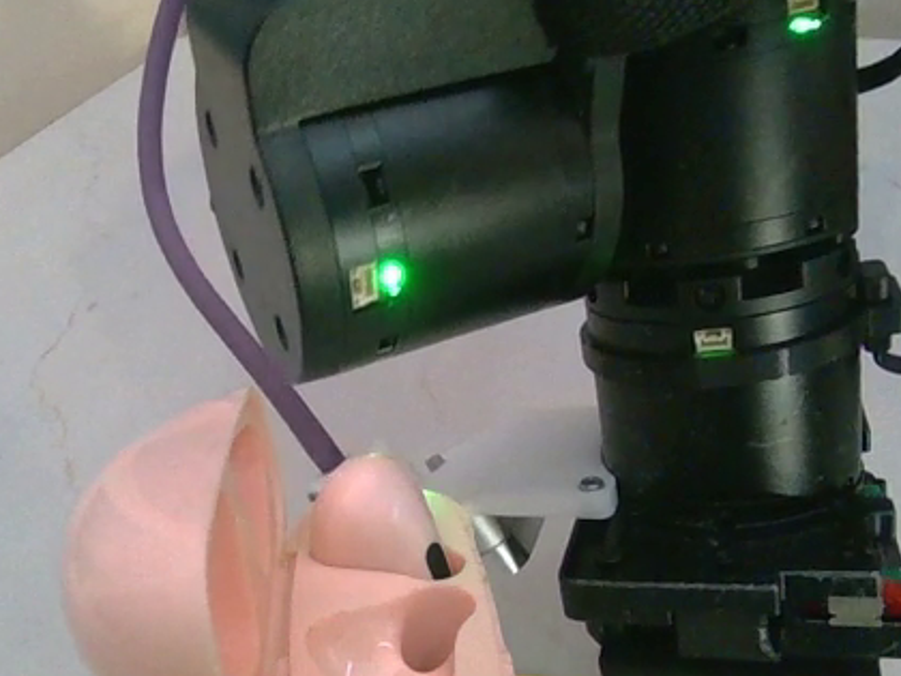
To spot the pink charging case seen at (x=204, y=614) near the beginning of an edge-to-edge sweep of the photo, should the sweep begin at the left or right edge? Left
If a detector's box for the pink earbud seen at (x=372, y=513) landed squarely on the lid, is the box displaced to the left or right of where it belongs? Left
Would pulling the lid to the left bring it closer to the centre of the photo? No
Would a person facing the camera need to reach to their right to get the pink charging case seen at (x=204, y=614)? Yes
